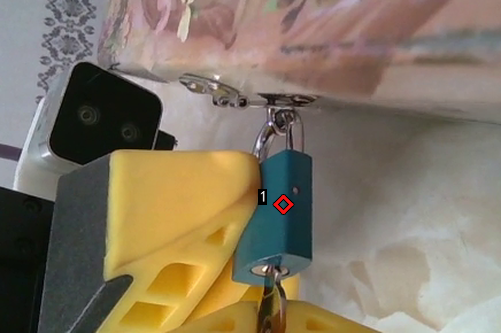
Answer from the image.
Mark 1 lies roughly 2.5 centimetres from the fingertips.
